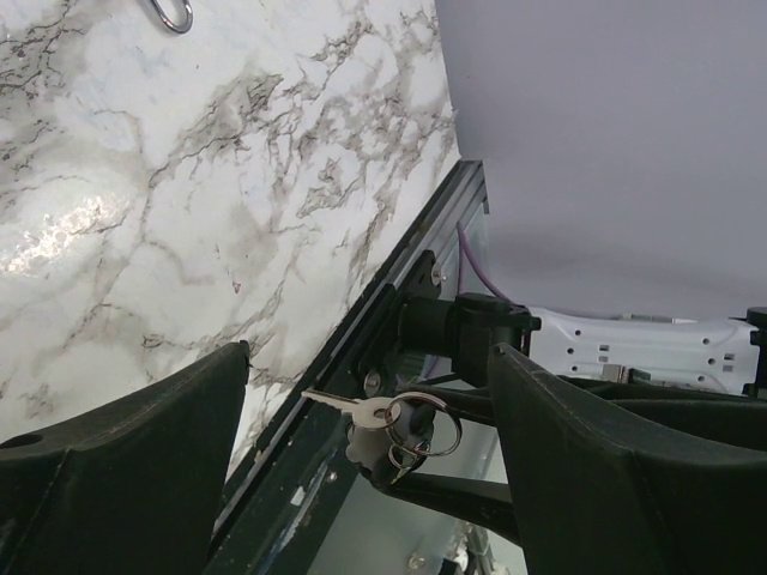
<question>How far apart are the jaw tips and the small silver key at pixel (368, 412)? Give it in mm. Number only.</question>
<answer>19</answer>
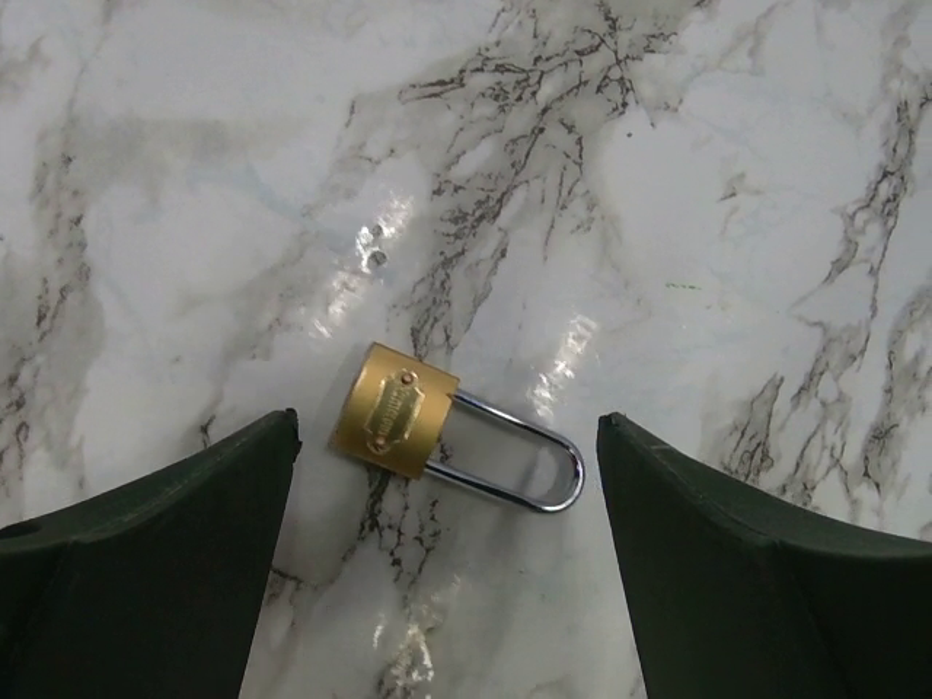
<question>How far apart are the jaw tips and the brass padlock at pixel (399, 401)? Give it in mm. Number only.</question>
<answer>14</answer>
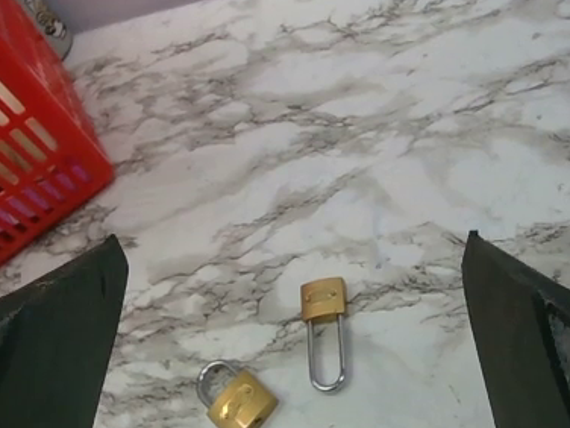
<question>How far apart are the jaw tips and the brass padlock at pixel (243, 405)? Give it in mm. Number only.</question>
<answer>251</answer>
